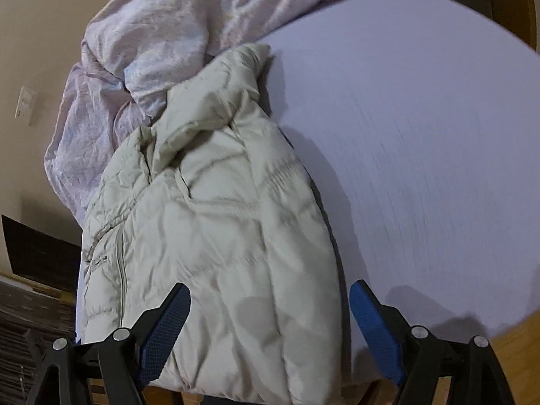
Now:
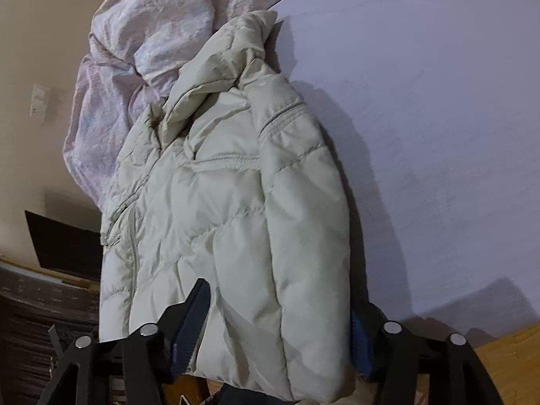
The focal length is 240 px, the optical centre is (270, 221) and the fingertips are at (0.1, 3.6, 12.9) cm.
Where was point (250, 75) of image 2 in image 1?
[244, 117]
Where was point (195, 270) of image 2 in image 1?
[200, 302]
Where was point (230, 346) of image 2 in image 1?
[236, 367]
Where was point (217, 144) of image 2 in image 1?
[216, 187]
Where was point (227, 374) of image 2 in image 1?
[230, 390]
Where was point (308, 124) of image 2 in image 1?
[303, 183]
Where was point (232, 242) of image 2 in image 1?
[239, 284]
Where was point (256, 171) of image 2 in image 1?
[256, 221]
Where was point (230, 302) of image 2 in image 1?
[239, 332]
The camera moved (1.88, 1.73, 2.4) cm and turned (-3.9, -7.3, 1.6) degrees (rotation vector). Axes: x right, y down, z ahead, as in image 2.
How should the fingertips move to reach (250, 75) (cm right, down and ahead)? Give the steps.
In image 1: (244, 117)
Lens distortion: too large to triangulate
Estimated depth ≈ 19.7 cm
Right of the camera ≈ -1.8 cm
Down from the camera ≈ -13.8 cm
Offset = (right, down, depth) − fingertips = (-1.8, -13.8, 19.7) − (0.1, 3.6, 12.9) = (-1.9, -17.4, 6.8) cm
Between the fingers? no
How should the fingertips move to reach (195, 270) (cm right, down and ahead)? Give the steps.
In image 1: (200, 302)
Lens distortion: small
Without the rotation = (200, 302) rotated by (3.9, 7.3, -1.6) degrees = (235, 284)
Disparity in x = 235 − 195 = 40 px
Pixels from centre = 235 − 270 = -35 px
Depth = (focal length × move right − pixels from centre × move ahead) ÷ disparity = (240 × 1.88 − (-35) × 2.4) ÷ 40 = (451.2 − (-84)) ÷ 40 = 535.2 ÷ 40 = 13.4 cm
Right of the camera ≈ -4.4 cm
Down from the camera ≈ 2.9 cm
Offset = (right, down, depth) − fingertips = (-4.4, 2.9, 13.4) − (0.1, 3.6, 12.9) = (-4.5, -0.7, 0.5) cm
Between the fingers? maybe
